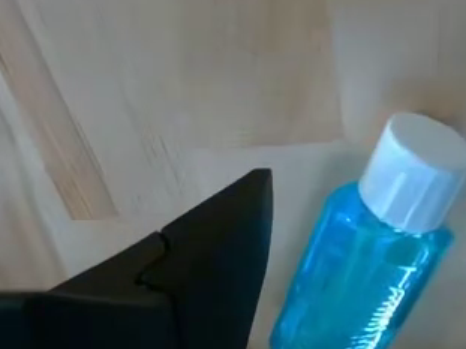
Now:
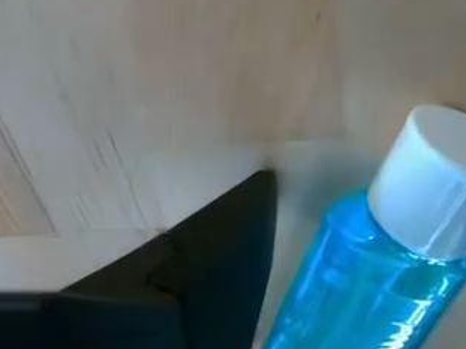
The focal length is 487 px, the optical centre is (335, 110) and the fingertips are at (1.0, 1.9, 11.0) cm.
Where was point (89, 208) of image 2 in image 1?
[144, 196]
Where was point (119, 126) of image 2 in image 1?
[166, 128]
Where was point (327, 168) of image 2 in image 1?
[329, 160]
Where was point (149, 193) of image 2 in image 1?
[190, 183]
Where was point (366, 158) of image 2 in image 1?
[359, 153]
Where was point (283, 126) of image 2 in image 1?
[294, 128]
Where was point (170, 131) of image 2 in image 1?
[205, 132]
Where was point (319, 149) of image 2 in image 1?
[323, 145]
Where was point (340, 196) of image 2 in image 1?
[339, 184]
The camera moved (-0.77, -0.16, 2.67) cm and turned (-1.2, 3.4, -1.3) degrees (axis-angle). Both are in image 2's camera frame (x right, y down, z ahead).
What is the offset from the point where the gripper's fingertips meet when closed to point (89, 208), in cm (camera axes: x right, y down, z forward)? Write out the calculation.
Match in image 1: (144, 196)
Lens distortion: small
Without the rotation = (144, 196) rotated by (1.2, -3.4, 1.3) degrees = (109, 183)
Disparity in y = 183 - 208 = -25 px
Pixels from centre = 183 - 110 = 73 px
Depth = (focal length * move down - pixels from centre * move ahead) / disparity = (487 * (-0.16) - 73 * 2.67) / (-25) = (-77.92 - 194.91) / (-25) = -272.83 / (-25) = 10.9 cm
Right of the camera = (x - centre x) * depth / focal length = (89 - 335) * 10.9 / 487 = -5.5 cm
Down from the camera = (y - centre y) * depth / focal length = (208 - 110) * 10.9 / 487 = 2.2 cm
Offset = (right, down, depth) - fingertips = (-5.5, 2.2, 10.9) - (1.0, 1.9, 11.0) = (-6.5, 0.3, -0.1) cm
Would the fingertips close on that exact spot? no
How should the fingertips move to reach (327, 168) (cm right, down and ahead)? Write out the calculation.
Match in image 1: (329, 160)
Lens distortion: small
Without the rotation = (329, 160) rotated by (1.2, -3.4, 1.3) degrees = (299, 149)
Disparity in x = 299 - 327 = -28 px
Pixels from centre = 299 - 335 = -36 px
Depth = (focal length * move right - pixels from centre * move ahead) / disparity = (487 * (-0.77) - (-36) * 2.67) / (-28) = (-374.99 - (-96.12)) / (-28) = -278.87 / (-28) = 10.0 cm
Right of the camera = (x - centre x) * depth / focal length = (327 - 335) * 10.0 / 487 = -0.2 cm
Down from the camera = (y - centre y) * depth / focal length = (168 - 110) * 10.0 / 487 = 1.2 cm
Offset = (right, down, depth) - fingertips = (-0.2, 1.2, 10.0) - (1.0, 1.9, 11.0) = (-1.2, -0.7, -1.0) cm
Would the fingertips close on that exact spot? maybe
